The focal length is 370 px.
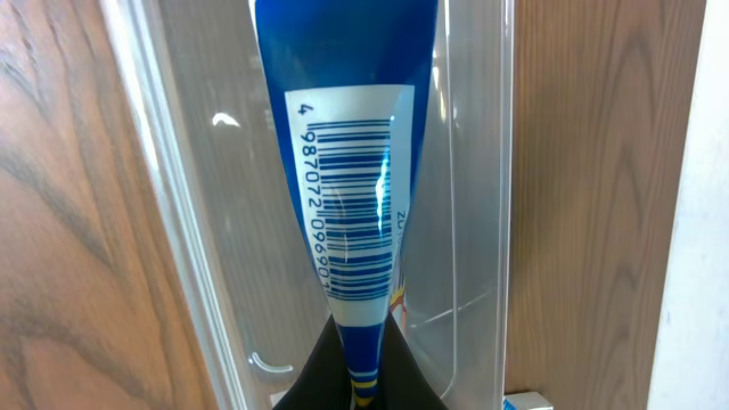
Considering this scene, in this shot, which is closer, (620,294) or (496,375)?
(496,375)

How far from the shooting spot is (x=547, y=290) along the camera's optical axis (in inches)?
13.96

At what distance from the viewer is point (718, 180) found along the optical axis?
375 millimetres

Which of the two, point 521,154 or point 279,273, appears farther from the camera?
point 521,154

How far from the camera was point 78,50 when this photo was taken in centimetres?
16.3

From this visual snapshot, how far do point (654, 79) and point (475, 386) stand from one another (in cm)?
33.3

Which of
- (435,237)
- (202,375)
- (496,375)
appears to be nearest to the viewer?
(202,375)

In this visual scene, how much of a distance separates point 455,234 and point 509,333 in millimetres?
135

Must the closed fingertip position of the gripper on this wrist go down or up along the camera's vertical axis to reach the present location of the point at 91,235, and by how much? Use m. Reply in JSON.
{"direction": "up", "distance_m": 0.019}

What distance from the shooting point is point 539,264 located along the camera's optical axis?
33.9cm

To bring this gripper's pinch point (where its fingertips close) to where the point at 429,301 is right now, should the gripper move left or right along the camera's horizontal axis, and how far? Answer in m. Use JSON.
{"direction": "right", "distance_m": 0.055}

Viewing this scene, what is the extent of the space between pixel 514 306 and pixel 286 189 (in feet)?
0.801

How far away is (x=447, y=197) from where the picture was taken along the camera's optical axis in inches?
10.70

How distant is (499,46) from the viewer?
25.7 centimetres

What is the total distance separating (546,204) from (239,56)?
0.271 meters

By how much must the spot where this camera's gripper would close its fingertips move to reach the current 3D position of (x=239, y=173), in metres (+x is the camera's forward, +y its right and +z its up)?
(0.111, -0.067, 0.051)

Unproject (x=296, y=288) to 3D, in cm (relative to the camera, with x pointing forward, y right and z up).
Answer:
(23.9, -4.2, -5.5)

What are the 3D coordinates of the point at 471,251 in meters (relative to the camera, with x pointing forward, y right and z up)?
(0.297, 0.088, -0.038)

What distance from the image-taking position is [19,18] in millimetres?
152

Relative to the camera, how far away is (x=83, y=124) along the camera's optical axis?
170 mm

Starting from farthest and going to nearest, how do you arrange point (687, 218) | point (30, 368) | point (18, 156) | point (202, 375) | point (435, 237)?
point (687, 218), point (435, 237), point (202, 375), point (30, 368), point (18, 156)

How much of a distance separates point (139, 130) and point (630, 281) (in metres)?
0.495

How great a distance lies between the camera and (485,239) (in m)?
0.301

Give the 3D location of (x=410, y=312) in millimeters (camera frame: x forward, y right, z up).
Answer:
(286, 38, -85)

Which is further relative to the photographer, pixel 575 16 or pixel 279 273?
pixel 575 16

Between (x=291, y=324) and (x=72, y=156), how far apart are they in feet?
0.503

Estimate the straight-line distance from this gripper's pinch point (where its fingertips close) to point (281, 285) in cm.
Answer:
14.9
